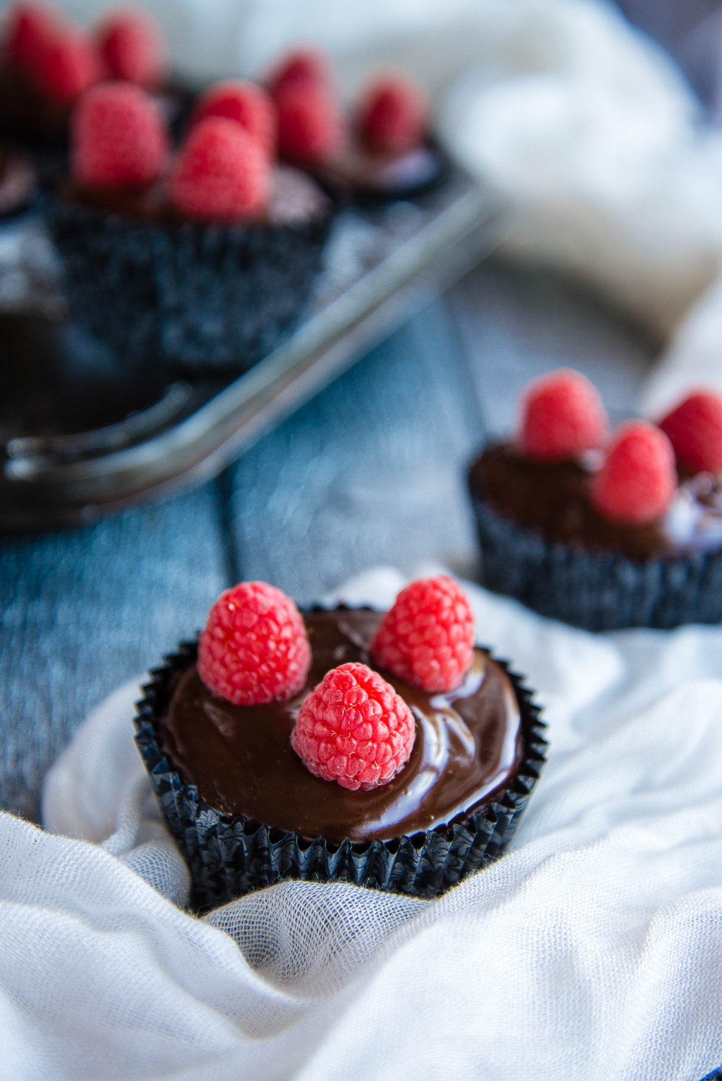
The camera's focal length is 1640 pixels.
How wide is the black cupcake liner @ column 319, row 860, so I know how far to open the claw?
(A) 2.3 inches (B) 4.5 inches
(A) 2.3 inches
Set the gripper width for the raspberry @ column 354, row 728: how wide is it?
0.8 inches.
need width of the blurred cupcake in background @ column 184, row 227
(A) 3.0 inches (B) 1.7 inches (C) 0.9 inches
(A) 3.0 inches
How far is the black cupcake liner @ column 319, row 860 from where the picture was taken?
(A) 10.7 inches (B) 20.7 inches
(A) 10.7 inches
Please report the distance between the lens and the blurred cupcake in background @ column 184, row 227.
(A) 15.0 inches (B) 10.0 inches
(A) 15.0 inches
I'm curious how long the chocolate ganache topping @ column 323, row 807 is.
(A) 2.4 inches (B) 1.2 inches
(A) 2.4 inches
